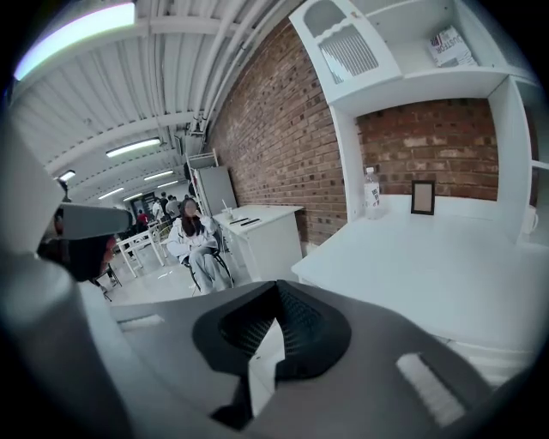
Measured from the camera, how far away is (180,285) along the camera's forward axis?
1.426m

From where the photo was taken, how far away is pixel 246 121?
1319mm

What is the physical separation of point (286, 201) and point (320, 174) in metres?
0.477

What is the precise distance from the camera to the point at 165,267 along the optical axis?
1.974 meters

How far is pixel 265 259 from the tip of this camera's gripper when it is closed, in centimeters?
86.6

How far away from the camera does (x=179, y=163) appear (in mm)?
4028

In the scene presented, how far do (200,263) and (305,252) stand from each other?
3.275 feet

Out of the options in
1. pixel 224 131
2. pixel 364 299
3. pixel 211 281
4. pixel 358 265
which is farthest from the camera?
pixel 224 131

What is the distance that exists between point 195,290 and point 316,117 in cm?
210.6

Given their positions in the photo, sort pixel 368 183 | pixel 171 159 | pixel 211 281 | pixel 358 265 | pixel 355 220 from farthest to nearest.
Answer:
pixel 171 159
pixel 211 281
pixel 355 220
pixel 368 183
pixel 358 265

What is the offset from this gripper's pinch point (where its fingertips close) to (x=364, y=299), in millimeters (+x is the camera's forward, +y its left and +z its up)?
(80, -168, -100)

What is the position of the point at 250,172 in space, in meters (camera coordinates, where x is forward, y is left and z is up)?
(1.650, 0.355, 0.584)

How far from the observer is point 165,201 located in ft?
13.340

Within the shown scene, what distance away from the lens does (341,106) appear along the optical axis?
1.319ft

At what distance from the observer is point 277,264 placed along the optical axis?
3.281 ft

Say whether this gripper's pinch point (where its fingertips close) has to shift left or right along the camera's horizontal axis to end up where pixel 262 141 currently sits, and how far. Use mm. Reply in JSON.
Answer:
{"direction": "left", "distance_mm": 136}

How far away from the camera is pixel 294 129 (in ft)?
2.911

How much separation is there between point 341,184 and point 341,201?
0.363 ft

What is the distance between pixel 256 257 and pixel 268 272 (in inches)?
6.78

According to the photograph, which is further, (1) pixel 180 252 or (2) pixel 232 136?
(2) pixel 232 136

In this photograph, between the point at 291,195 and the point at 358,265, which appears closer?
the point at 358,265

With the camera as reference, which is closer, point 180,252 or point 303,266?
point 303,266

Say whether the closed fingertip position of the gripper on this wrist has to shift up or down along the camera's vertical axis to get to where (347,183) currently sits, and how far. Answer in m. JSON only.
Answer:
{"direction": "up", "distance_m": 0.188}

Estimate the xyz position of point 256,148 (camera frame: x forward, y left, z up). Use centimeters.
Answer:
(135.0, 22.3, 76.6)

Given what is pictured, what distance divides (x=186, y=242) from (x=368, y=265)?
1556mm

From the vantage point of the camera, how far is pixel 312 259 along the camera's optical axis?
351mm

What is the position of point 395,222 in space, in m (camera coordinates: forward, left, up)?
(0.412, -0.476, -0.024)
